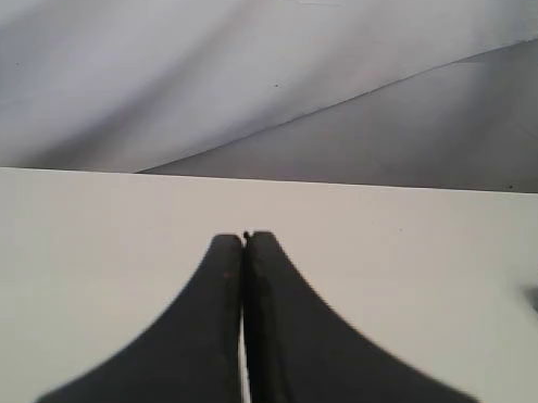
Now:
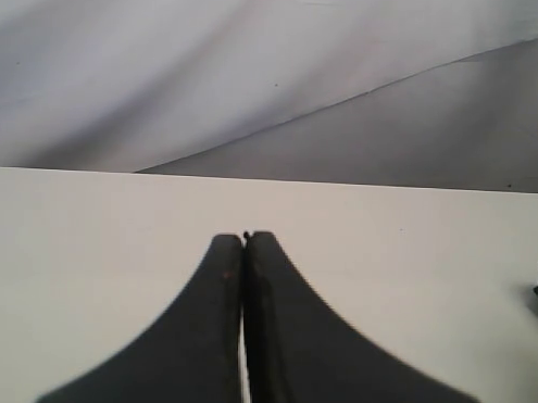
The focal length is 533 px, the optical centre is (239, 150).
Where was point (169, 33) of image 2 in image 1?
[169, 33]
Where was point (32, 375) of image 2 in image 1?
[32, 377]
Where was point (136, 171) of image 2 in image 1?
[137, 171]
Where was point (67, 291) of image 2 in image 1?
[68, 292]
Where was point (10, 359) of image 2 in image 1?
[10, 360]
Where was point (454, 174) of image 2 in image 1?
[455, 175]
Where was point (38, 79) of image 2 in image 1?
[38, 80]
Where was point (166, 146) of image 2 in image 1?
[166, 146]
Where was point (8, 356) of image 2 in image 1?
[8, 358]
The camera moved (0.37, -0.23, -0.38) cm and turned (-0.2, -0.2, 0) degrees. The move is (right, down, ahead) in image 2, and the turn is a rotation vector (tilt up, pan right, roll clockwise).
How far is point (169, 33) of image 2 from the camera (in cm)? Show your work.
Match in image 1: (169, 33)
Lens distortion: small
Corrected for the turn = (169, 33) rotated by (0.2, 0.2, 0) degrees = (171, 31)
Parallax in x = 171 - 169 = 2 px, too small to triangulate
Estimated depth ≈ 79.0 cm
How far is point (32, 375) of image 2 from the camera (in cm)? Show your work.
Match in image 1: (32, 377)
Lens distortion: small
Corrected for the turn = (32, 377) rotated by (0.2, 0.2, 0) degrees = (34, 375)
Parallax in x = 34 - 32 = 2 px, too small to triangulate
Estimated depth ≈ 39.4 cm
